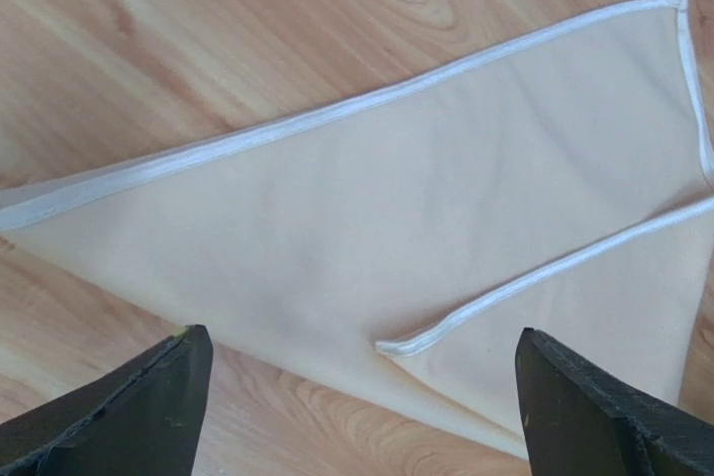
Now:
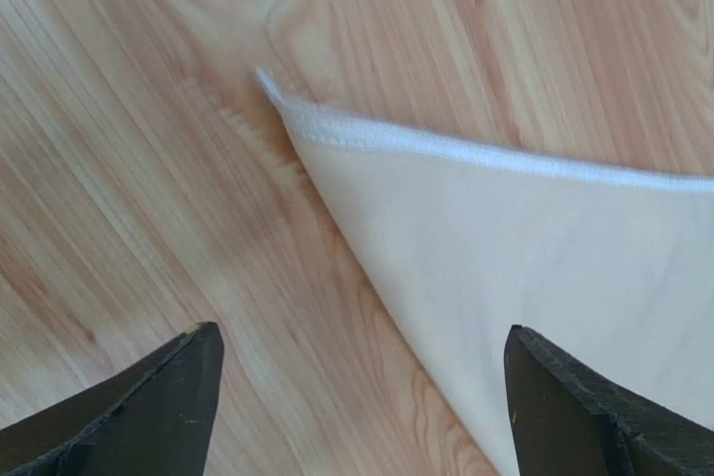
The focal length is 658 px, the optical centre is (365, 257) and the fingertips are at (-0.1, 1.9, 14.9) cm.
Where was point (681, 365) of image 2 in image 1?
[490, 232]
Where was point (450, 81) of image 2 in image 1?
[135, 110]
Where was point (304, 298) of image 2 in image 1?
[88, 336]
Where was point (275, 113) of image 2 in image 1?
out of view
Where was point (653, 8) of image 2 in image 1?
out of view
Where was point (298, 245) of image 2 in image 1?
[60, 299]
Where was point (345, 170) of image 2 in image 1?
[56, 233]
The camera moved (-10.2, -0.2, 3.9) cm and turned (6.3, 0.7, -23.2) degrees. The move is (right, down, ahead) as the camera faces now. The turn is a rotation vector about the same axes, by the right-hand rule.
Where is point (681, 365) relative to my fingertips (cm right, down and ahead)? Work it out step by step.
Same point in image 1: (490, 232)
Lens distortion: small
With the camera's turn undone = (490, 232) rotated by (-6.3, -0.7, 23.2) degrees = (468, 352)
Disparity in x = 468 − 681 = -213 px
Pixels from centre = 468 − 365 = 103 px
Depth = (focal length × move right − pixels from centre × move ahead) ÷ disparity = (658 × (-10.2) − 103 × 3.9) ÷ (-213) = (-6711.6 − 401.7) ÷ (-213) = -7113.3 ÷ (-213) = 33.4 cm
Right of the camera = (x − centre x) × depth ÷ focal length = (681 − 365) × 33.4 ÷ 658 = 16.0 cm
Down from the camera = (y − centre y) × depth ÷ focal length = (365 − 257) × 33.4 ÷ 658 = 5.5 cm
Offset = (right, down, depth) − fingertips = (16.0, 5.5, 33.4) − (-0.1, 1.9, 14.9) = (16.1, 3.6, 18.5) cm
Between the fingers? no
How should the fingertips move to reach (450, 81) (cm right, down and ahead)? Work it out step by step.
Same point in image 1: (135, 110)
Lens distortion: small
With the camera's turn undone = (135, 110) rotated by (-6.3, -0.7, 23.2) degrees = (193, 104)
Disparity in x = 193 − 450 = -257 px
Pixels from centre = 193 − 365 = -172 px
Depth = (focal length × move right − pixels from centre × move ahead) ÷ disparity = (658 × (-10.2) − (-172) × 3.9) ÷ (-257) = (-6711.6 − (-670.8)) ÷ (-257) = -6040.8 ÷ (-257) = 23.5 cm
Right of the camera = (x − centre x) × depth ÷ focal length = (450 − 365) × 23.5 ÷ 658 = 3.0 cm
Down from the camera = (y − centre y) × depth ÷ focal length = (81 − 257) × 23.5 ÷ 658 = -6.3 cm
Offset = (right, down, depth) − fingertips = (3.0, -6.3, 23.5) − (-0.1, 1.9, 14.9) = (3.1, -8.2, 8.6) cm
Between the fingers? no
